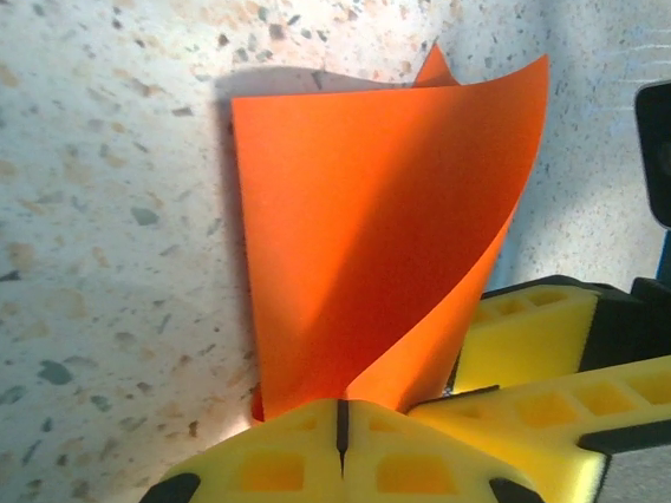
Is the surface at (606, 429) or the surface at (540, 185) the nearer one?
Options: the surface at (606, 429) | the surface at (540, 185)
the surface at (606, 429)

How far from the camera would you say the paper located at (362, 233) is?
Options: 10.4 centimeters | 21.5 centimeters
10.4 centimeters

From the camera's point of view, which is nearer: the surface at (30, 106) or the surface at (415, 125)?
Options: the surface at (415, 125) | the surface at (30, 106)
the surface at (30, 106)

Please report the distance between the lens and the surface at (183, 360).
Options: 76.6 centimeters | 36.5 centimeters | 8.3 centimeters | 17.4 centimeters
8.3 centimeters

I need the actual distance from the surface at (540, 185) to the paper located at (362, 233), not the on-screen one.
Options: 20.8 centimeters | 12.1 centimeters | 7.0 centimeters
12.1 centimeters

